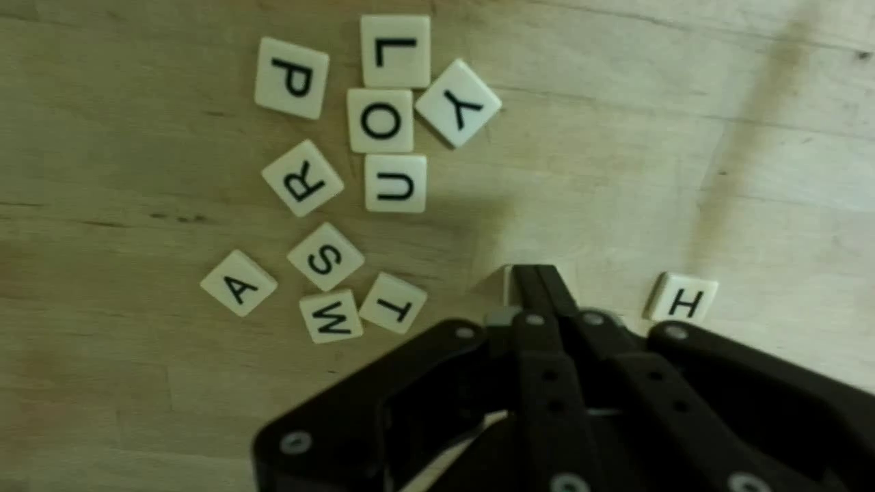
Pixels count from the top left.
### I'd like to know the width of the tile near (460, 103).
1.9 centimeters

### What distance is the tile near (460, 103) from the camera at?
14.4 centimeters

